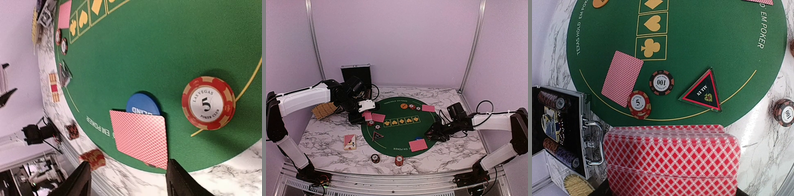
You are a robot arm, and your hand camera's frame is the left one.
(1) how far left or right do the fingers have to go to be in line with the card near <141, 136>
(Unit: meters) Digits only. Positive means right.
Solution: 0.015
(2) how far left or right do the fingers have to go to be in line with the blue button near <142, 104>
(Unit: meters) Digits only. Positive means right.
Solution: 0.015
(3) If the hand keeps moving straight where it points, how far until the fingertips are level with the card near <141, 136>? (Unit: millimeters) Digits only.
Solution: 60
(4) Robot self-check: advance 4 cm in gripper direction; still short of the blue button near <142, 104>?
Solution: Yes.
